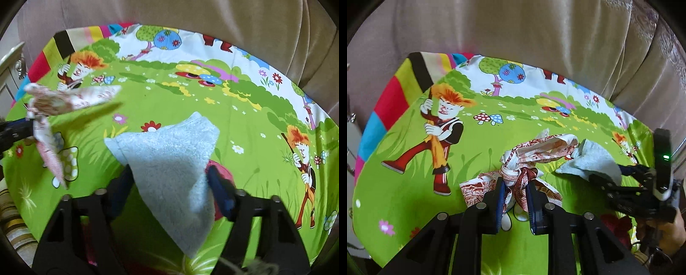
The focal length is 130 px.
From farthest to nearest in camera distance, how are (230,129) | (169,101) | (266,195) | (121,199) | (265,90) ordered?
(265,90) > (169,101) > (230,129) > (266,195) > (121,199)

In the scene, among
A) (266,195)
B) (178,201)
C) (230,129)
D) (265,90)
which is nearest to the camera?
(178,201)

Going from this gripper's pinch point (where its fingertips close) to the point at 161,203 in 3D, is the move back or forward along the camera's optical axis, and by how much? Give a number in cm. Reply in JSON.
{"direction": "back", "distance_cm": 2.7}

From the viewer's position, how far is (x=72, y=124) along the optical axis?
0.570ft

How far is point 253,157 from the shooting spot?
0.170 meters

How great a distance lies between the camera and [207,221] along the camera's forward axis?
3.75 inches

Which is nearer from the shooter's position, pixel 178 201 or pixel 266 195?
pixel 178 201

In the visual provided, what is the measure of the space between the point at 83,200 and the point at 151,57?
37.8 cm

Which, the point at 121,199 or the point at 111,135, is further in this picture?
the point at 111,135

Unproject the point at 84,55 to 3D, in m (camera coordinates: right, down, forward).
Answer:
(-0.253, -0.221, 0.269)

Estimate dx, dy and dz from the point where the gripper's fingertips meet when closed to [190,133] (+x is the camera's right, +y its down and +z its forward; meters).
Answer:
(0.021, -0.035, 0.018)

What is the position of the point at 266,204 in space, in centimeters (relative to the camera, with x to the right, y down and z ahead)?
(6.4, 5.0, 6.0)

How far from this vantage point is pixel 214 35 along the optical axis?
31.7 centimetres

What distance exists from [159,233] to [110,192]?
8.1 cm

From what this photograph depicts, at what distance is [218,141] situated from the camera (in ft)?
0.597

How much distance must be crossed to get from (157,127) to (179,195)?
10.6 centimetres

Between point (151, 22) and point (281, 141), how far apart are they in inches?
20.86

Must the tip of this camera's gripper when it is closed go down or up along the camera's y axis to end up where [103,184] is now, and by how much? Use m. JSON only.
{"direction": "down", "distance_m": 0.027}

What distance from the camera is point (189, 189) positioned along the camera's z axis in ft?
0.363

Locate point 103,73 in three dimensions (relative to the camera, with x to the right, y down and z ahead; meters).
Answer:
(-0.166, -0.144, 0.269)

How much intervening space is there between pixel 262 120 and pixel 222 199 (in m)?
0.225

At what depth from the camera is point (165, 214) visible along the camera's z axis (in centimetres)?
9.8

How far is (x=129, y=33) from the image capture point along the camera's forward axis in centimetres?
37.2

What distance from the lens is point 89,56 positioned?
285 mm

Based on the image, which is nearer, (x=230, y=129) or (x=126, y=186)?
(x=126, y=186)

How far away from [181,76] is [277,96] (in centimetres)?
30.0

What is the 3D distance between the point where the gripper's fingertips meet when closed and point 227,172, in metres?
0.066
